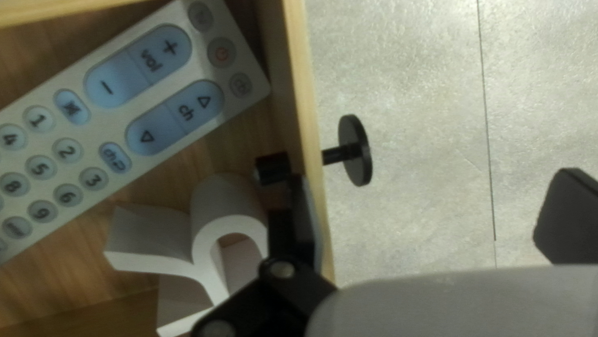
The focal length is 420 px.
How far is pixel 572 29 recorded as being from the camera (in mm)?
295

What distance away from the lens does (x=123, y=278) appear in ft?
0.71

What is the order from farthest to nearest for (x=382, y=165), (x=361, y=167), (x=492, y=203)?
(x=492, y=203)
(x=382, y=165)
(x=361, y=167)

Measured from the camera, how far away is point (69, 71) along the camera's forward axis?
6.13 inches

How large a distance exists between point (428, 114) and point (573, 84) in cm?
10.7

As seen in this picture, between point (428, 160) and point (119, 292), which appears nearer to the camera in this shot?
point (119, 292)

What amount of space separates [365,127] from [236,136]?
0.13 m

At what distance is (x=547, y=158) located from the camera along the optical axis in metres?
0.34

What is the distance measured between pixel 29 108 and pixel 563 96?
0.34m

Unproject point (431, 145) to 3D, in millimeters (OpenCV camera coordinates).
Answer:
(96, -16, 315)

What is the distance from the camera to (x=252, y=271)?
0.649ft

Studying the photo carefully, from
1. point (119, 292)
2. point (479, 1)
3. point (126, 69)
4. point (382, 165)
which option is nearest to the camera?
point (126, 69)

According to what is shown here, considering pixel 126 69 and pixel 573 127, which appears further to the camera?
pixel 573 127

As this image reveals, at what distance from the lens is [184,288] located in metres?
0.20

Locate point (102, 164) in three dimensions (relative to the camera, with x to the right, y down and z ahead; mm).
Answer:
(-82, -2, 172)

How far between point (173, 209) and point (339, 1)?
0.516 ft

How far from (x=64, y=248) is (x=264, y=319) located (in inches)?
5.93

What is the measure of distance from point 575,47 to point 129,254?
12.31 inches

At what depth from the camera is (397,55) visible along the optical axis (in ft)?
0.92

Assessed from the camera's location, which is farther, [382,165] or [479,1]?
[382,165]

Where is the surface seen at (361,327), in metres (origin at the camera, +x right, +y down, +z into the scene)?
(0.011, 0.027, 0.073)

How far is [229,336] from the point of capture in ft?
0.30

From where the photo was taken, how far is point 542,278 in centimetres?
8.3
